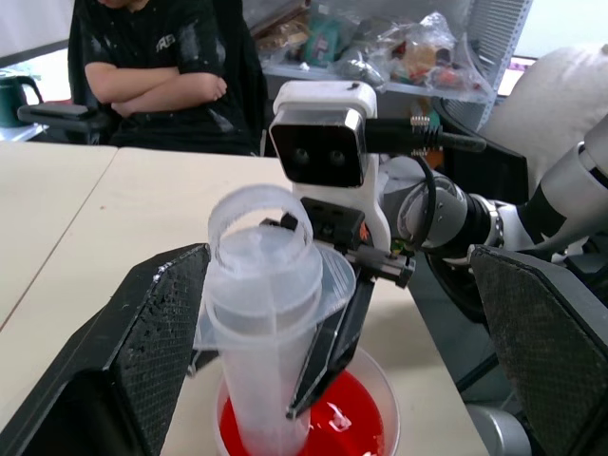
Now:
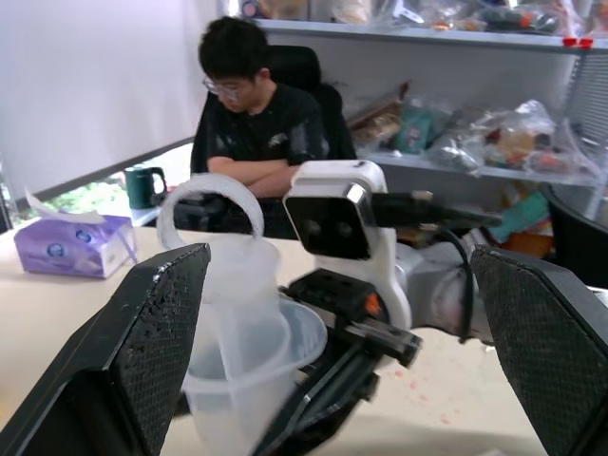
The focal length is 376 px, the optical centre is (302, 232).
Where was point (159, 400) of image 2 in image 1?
on the gripper
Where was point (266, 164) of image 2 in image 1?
[155, 72]
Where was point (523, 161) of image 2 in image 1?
[425, 76]
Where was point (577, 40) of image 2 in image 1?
out of view
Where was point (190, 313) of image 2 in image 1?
on the gripper
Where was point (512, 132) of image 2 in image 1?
[416, 46]
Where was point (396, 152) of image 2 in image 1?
[304, 65]
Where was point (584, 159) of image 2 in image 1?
[478, 76]
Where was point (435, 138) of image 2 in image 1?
[343, 50]
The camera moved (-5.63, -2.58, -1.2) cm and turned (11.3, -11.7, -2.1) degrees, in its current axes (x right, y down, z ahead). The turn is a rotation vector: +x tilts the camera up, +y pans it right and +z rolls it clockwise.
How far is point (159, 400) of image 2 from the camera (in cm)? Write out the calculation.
In image 1: it moves with the camera, so can't triangulate
Estimated depth ≈ 7.1 cm
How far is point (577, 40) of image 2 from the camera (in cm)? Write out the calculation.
In image 1: out of view, so can't triangulate
Estimated depth ≈ 121.8 cm
